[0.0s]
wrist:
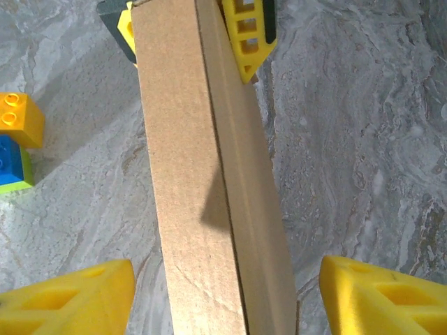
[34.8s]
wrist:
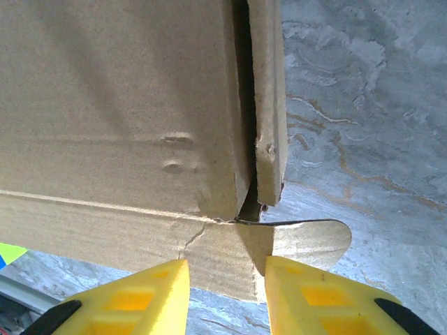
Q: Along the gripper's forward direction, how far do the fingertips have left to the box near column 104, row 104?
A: In the pointing direction, the distance still to close between the jaws and the box near column 104, row 104 is 28 mm.
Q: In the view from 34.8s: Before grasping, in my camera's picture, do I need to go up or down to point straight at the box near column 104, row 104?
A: For the jaws to point directly at the box near column 104, row 104, the camera frame direction is up.
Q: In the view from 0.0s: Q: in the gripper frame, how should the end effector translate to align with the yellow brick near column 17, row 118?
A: The sideways and vertical offset from the gripper's axis to the yellow brick near column 17, row 118 is 157 mm to the left and 18 mm up.
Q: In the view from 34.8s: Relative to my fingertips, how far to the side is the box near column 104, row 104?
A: The lateral shift required before the jaws line up with the box near column 104, row 104 is 43 mm to the left.
